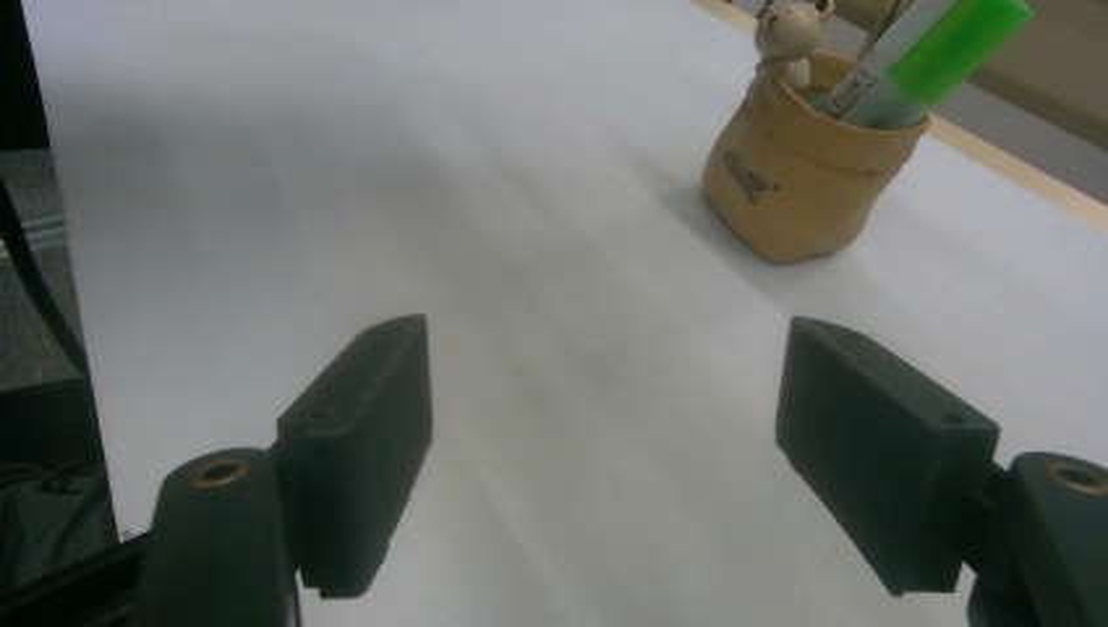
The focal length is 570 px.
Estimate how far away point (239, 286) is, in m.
0.229
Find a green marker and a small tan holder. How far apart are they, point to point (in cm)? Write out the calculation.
Green marker: at (986, 32), depth ≈ 20.1 cm
Small tan holder: at (800, 168), depth ≈ 24.8 cm
Difference in the image plane ≈ 5.9 cm
Depth difference = 24.8 − 20.1 = 4.7 cm
Straight-line distance = √(difference in the image plane² + depth difference²) = √(5.9² + 4.7²) = 7.5 cm
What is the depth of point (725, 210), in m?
0.291
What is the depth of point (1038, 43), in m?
1.261
